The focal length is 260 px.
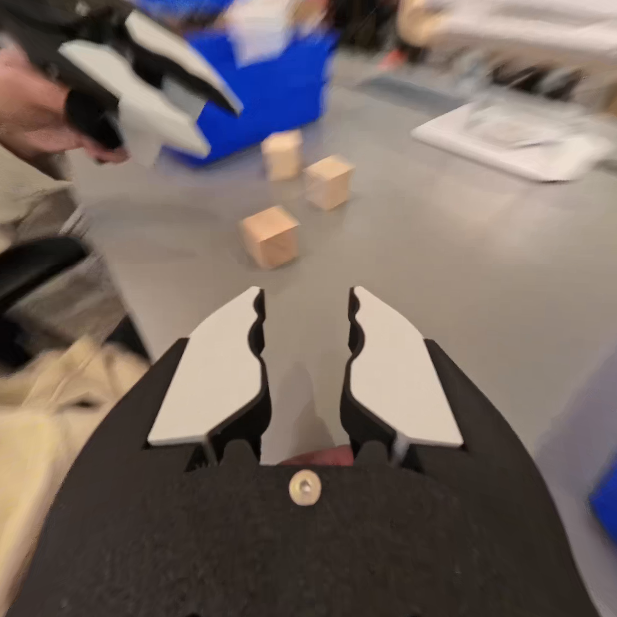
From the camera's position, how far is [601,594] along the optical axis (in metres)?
0.129

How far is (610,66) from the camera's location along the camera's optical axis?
0.238 m

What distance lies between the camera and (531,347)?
0.672 feet

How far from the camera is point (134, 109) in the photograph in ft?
0.563

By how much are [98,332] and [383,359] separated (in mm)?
1360

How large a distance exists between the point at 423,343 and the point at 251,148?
0.440m

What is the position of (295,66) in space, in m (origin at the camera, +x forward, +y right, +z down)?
(0.380, -0.020, -0.355)

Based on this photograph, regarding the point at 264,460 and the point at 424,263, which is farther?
the point at 424,263

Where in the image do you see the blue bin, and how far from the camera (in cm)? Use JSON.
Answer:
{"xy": [267, 83], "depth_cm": 36.9}

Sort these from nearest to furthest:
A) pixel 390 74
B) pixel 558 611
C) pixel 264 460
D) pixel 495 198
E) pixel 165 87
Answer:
pixel 558 611 < pixel 264 460 < pixel 165 87 < pixel 495 198 < pixel 390 74

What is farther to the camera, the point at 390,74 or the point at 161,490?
the point at 390,74

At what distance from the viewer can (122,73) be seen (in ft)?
0.561

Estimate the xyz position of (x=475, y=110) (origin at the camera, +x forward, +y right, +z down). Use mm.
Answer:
(428, 276, -328)

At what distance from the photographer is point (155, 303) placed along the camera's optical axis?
0.241 metres

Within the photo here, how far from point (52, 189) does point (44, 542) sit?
359 mm

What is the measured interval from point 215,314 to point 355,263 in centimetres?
18.6

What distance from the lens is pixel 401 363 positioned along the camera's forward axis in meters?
0.082

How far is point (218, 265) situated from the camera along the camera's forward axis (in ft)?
0.874
